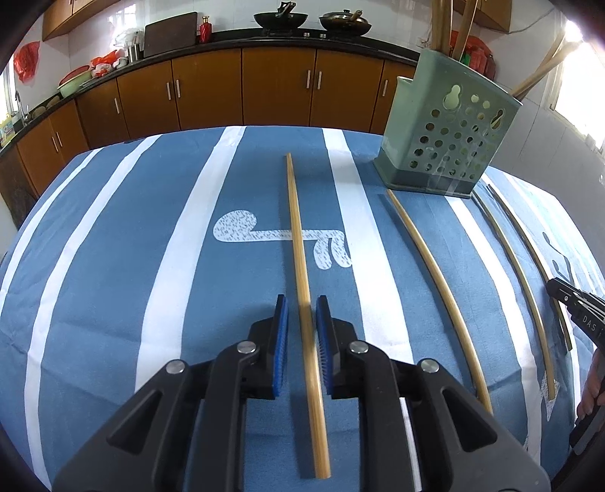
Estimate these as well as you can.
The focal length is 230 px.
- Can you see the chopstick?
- yes
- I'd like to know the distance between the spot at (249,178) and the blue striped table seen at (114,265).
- approx. 145 mm
